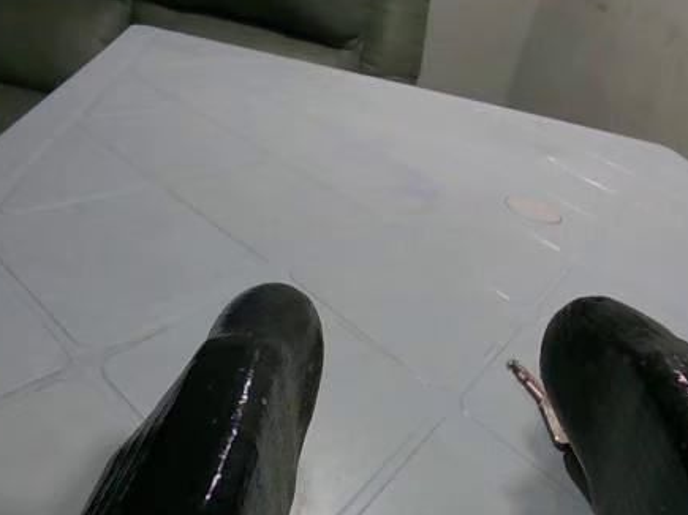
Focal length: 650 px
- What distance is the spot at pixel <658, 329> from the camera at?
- 8.2 centimeters or so.
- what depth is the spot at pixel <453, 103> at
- That's 83.1 centimeters.
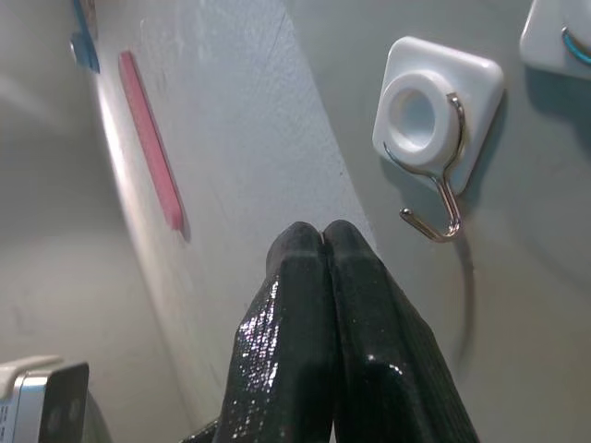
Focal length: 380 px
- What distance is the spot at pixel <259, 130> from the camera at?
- 23.7 centimeters or so.
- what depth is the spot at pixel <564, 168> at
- That's 9.1 centimeters.
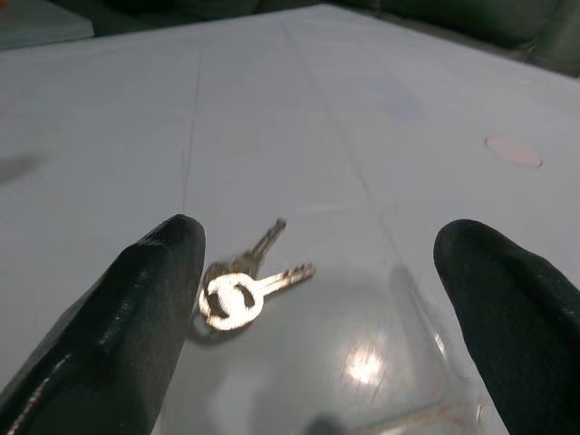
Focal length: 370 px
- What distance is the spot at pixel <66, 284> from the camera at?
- 14.4 centimeters or so.
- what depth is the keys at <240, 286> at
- That's 15.2 centimeters.
